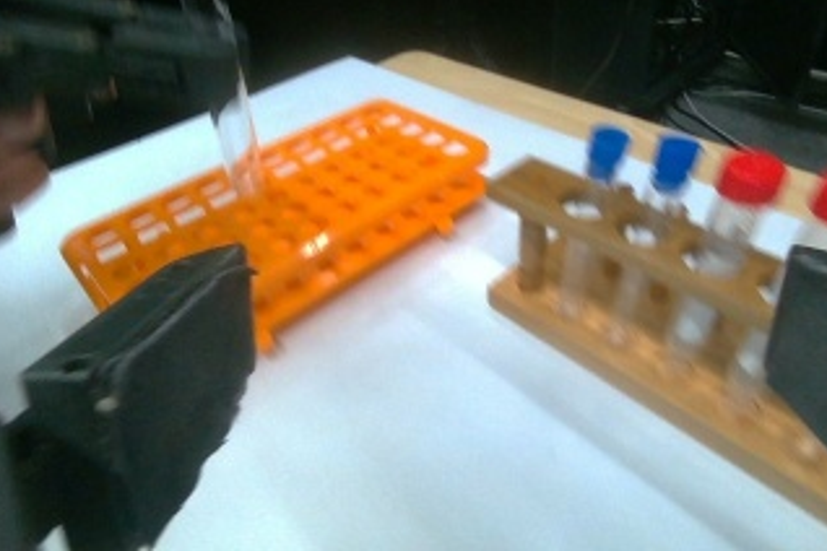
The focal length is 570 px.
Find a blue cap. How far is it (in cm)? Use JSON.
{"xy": [677, 154], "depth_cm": 21.1}
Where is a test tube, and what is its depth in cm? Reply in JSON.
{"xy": [607, 149], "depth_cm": 22.8}
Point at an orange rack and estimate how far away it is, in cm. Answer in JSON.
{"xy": [370, 178], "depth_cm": 35.6}
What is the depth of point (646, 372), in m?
0.267
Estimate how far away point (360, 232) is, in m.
0.325
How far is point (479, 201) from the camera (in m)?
0.411
